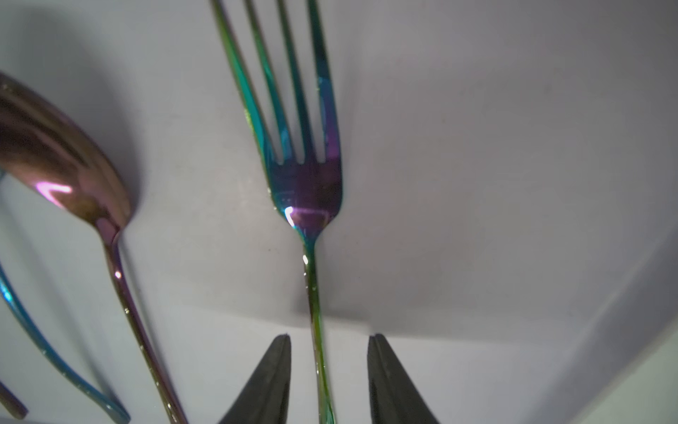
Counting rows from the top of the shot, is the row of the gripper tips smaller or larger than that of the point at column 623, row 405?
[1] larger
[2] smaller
2
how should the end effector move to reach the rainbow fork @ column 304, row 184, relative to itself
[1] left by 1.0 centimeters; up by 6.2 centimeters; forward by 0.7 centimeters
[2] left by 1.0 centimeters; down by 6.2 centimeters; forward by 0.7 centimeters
1
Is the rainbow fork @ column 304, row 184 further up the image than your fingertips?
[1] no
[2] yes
2
